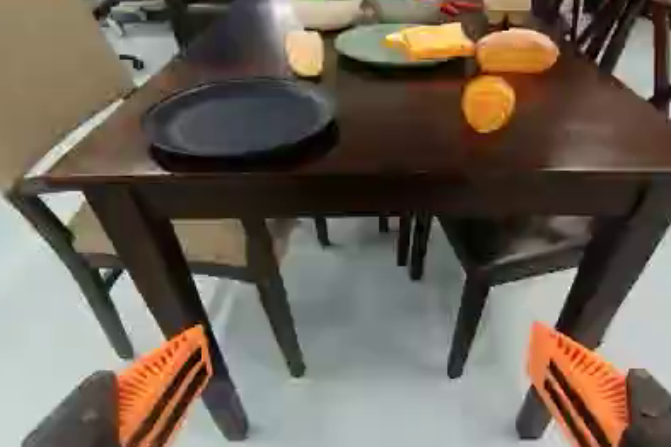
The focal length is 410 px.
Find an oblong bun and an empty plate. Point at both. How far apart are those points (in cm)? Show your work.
Oblong bun: at (519, 52), depth ≈ 66.9 cm
Empty plate: at (243, 120), depth ≈ 54.4 cm
Difference across the image ≈ 44.3 cm
Depth difference = 66.9 - 54.4 = 12.5 cm
Straight-line distance = sqrt(difference across the image^2 + depth difference^2) = sqrt(44.3^2 + 12.5^2) = 46.0 cm
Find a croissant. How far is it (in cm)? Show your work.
Pixel: (489, 103)
Edge pixels: (461, 104), (514, 104)
Span in the image = 514 - 461 = 53 px
Physical span ≈ 6.7 cm
Depth = focal length * physical span / span in the image = 410 * 6.7 / 53 = 51.8 cm
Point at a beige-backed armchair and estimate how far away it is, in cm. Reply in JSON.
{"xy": [2, 60], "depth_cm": 69.5}
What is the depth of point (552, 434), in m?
0.907
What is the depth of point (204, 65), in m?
0.720
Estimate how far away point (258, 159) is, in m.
0.469
